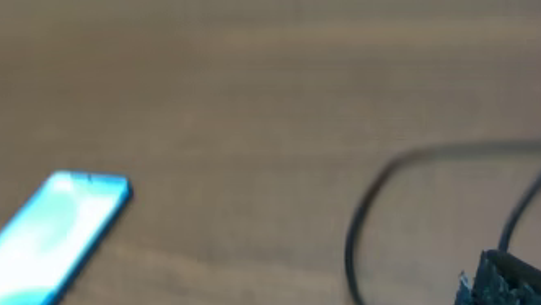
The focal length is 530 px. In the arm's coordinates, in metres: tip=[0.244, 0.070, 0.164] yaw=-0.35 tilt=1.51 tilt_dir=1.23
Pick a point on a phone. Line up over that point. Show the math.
Phone: pixel (36, 255)
Spot straight below the gripper: below the image
Error right in the image ≈ -0.149 m
Error up in the image ≈ 0.184 m
Image right, in the arm's axes = (cos(yaw), sin(yaw)) = (cos(-0.35), sin(-0.35)) = (0.939, -0.343)
Image up, in the arm's axes = (-sin(yaw), cos(yaw)) = (0.343, 0.939)
Move = error right * image right + error up * image up = -0.149 * (0.939, -0.343) + 0.184 * (0.343, 0.939) = (-0.077, 0.224) m
New position = tip + move = (0.244, 0.070) + (-0.077, 0.224) = (0.167, 0.294) m
Length of the move = sqrt((-0.077)^2 + 0.224^2) = 0.237 m
Lined up before moving (within 0.02 m)? 0.237 >= 0.02, so no
